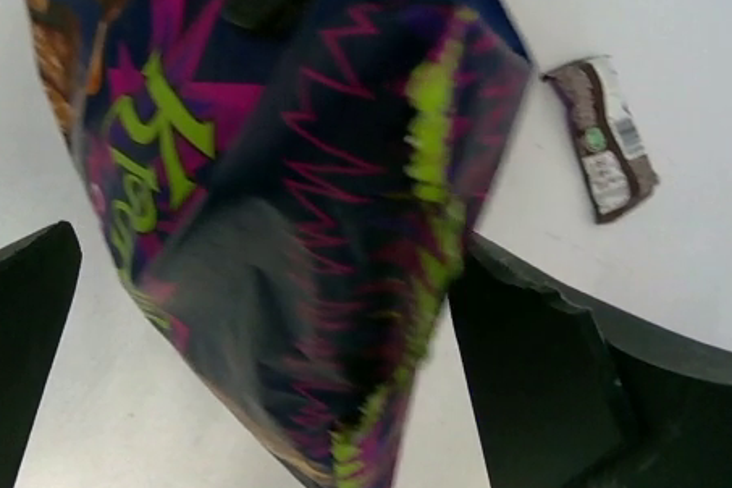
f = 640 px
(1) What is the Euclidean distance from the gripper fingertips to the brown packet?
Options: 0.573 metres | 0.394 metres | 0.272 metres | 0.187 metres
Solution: 0.394 metres
